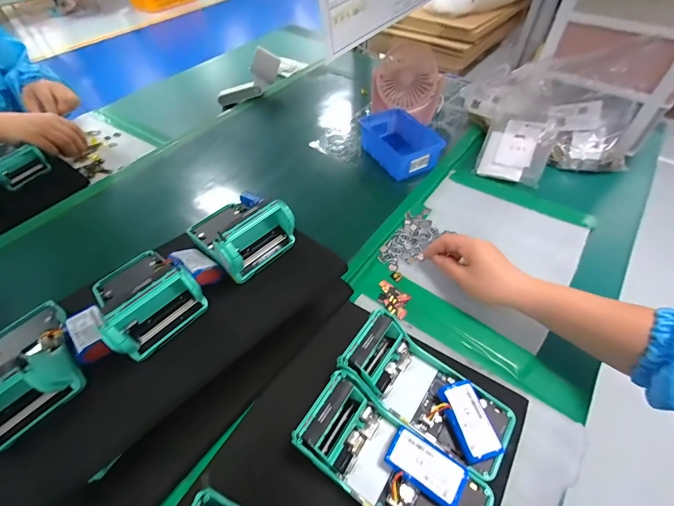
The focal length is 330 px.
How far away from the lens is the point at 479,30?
214.1cm

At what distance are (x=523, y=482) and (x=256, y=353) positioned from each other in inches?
12.29

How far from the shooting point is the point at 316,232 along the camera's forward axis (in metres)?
1.12

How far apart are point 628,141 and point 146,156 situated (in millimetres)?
933

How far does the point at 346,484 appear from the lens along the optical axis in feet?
0.96

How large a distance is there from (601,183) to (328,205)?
0.72 metres

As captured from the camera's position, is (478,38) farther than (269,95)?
Yes

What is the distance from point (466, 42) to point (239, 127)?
7.258 ft

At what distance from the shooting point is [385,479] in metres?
0.30

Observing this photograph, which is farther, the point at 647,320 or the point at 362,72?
the point at 362,72

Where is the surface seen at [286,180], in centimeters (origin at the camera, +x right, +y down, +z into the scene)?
(-16.1, -23.0, 104.5)

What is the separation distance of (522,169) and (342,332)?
1.435ft

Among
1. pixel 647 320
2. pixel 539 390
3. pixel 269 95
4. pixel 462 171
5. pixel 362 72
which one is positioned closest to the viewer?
pixel 647 320

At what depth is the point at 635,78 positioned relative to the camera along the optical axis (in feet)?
1.85

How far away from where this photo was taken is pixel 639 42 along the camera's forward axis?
1.751ft

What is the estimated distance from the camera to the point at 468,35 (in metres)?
2.25

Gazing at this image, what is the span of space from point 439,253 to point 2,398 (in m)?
0.46

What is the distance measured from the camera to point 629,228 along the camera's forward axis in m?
0.53

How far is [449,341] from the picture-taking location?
0.40 m

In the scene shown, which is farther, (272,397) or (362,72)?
(362,72)

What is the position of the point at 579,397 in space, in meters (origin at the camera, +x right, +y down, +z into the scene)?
(0.269, 0.160, 0.363)

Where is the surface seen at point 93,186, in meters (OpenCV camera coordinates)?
(-0.461, -0.125, 0.621)

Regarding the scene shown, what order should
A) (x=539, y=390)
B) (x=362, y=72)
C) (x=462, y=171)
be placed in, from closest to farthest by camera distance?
(x=539, y=390)
(x=462, y=171)
(x=362, y=72)
